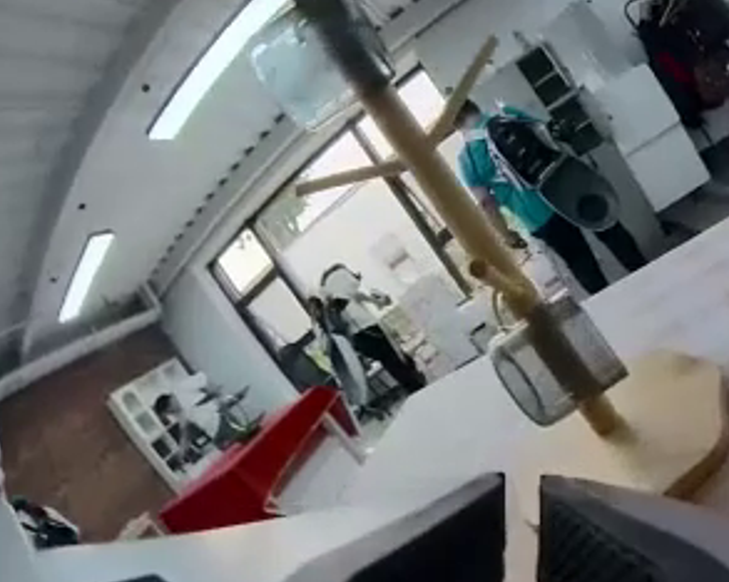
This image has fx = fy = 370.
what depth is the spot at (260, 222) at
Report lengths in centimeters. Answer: 481.8 cm
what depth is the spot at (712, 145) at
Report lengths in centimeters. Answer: 204.2 cm
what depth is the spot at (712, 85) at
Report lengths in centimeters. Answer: 164.5 cm
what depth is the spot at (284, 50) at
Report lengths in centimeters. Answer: 16.4 cm
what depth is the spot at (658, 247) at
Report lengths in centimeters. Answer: 223.8 cm
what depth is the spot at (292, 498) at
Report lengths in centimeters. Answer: 149.4 cm
